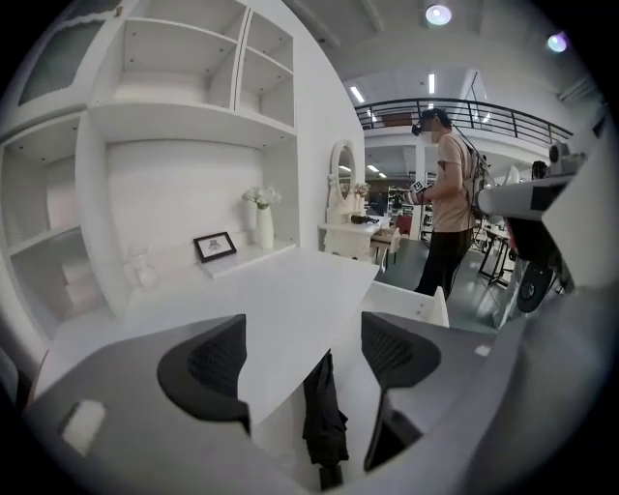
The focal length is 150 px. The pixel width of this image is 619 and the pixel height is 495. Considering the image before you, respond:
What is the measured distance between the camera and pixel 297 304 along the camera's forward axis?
1.063 feet

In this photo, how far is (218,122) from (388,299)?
32.83 inches

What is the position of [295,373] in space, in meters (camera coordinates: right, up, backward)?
(-0.013, -0.188, -0.170)

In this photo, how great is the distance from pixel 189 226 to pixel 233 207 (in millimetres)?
221

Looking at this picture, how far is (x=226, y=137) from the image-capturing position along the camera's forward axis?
479 millimetres

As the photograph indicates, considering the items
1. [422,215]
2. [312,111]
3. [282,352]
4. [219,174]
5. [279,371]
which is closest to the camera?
[279,371]

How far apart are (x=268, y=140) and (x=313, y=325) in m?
0.727

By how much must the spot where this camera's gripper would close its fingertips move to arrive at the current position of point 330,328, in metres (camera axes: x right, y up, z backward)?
(0.041, -0.108, -0.144)

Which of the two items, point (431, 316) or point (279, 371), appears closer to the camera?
point (279, 371)

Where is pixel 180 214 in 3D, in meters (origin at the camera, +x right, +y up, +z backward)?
(-0.481, 0.117, -0.460)

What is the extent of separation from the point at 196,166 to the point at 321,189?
37.52 inches

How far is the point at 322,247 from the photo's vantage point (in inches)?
54.51

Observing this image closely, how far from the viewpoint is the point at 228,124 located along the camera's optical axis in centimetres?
37.6

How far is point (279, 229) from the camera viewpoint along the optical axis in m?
0.753

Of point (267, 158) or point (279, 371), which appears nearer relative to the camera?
point (279, 371)

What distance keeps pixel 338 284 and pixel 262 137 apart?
25.76 inches

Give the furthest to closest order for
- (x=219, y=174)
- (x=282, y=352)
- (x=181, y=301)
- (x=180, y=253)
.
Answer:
1. (x=219, y=174)
2. (x=180, y=253)
3. (x=181, y=301)
4. (x=282, y=352)

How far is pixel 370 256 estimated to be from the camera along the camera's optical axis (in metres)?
1.147

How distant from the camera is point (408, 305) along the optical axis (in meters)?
0.411

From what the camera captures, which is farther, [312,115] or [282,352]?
[312,115]

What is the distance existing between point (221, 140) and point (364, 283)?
0.772 metres

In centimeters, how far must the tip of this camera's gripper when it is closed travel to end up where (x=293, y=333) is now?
17.7

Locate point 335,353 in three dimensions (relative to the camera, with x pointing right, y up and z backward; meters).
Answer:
(0.077, -0.274, -0.311)

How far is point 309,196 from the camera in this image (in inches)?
43.12

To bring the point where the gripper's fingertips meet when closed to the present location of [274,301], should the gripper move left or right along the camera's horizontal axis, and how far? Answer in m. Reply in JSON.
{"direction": "left", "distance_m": 0.081}

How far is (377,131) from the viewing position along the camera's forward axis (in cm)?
307.6

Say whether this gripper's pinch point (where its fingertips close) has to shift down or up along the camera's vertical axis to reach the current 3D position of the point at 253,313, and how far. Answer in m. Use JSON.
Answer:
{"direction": "down", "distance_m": 0.099}
